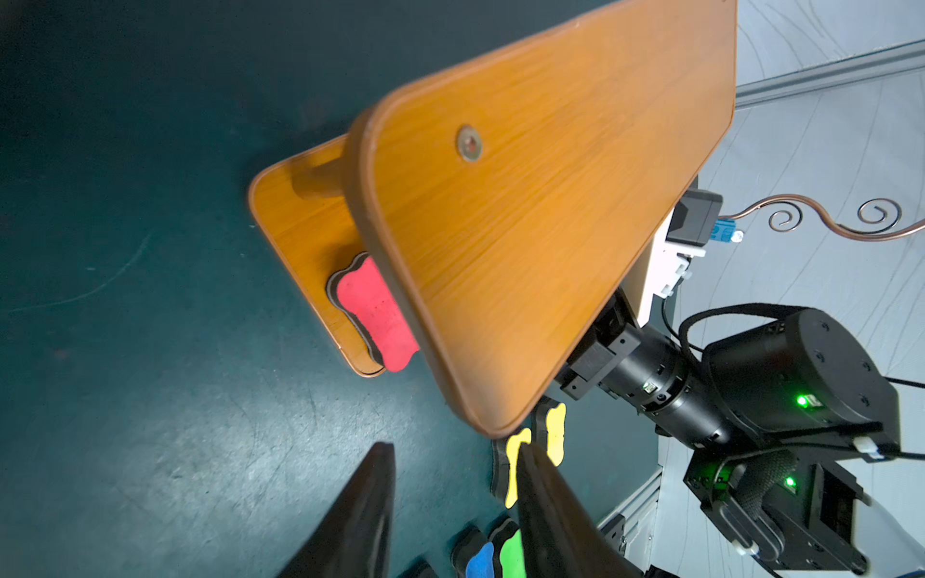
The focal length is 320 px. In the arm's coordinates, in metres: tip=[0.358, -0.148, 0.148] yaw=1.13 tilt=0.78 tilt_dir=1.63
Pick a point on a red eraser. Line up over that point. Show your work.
Red eraser: pixel (358, 292)
Where the gripper would land: (311, 347)
Offset right in the picture ≈ 0.020 m
Offset up in the picture ≈ 0.034 m
Picture right, in the arm's axes = (cos(yaw), sin(yaw)) = (cos(1.13), sin(1.13)) = (0.427, 0.904)
Picture up, in the arm's axes = (-sin(yaw), cos(yaw)) = (-0.904, 0.427)
Move = offset right · picture right + offset up · picture up = 0.020 · (0.427, 0.904) + 0.034 · (-0.904, 0.427) = (-0.022, 0.033) m
Target = tip + move = (0.358, -0.148) + (-0.022, 0.033) = (0.336, -0.115) m
Distance to move = √((-0.022)² + 0.033²) = 0.040 m
Lined up before the move (within 0.02 m)? 0.040 ≥ 0.02, so no
